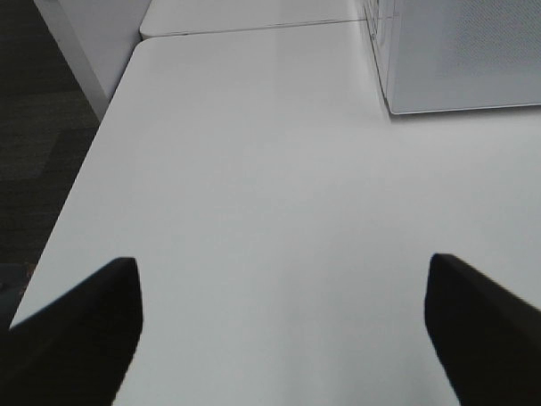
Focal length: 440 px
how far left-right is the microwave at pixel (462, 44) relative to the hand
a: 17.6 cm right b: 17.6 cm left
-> a: 17.6 cm right
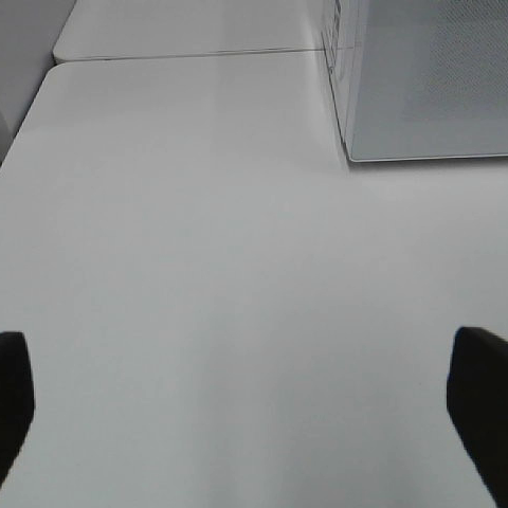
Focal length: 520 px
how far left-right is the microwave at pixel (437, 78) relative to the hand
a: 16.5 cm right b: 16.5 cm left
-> a: 16.5 cm right
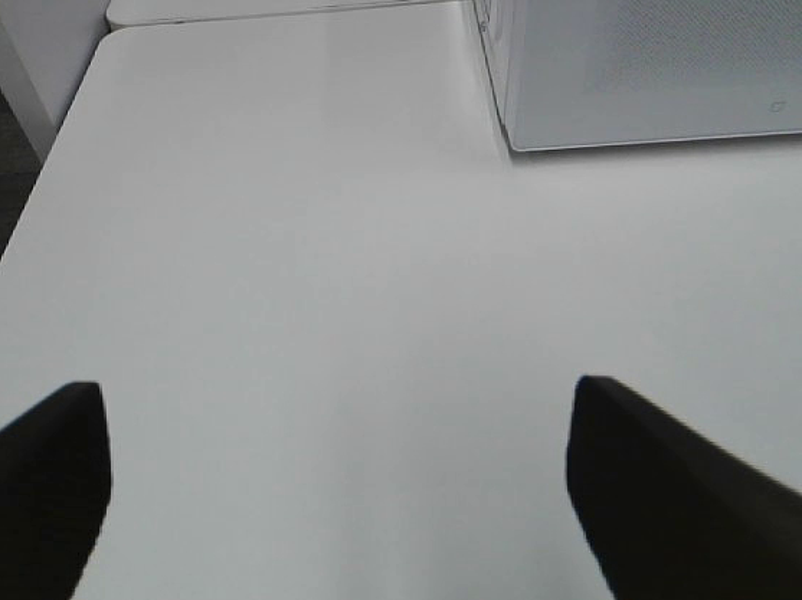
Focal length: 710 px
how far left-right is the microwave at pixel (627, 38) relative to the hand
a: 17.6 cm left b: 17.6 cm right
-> b: 17.6 cm right
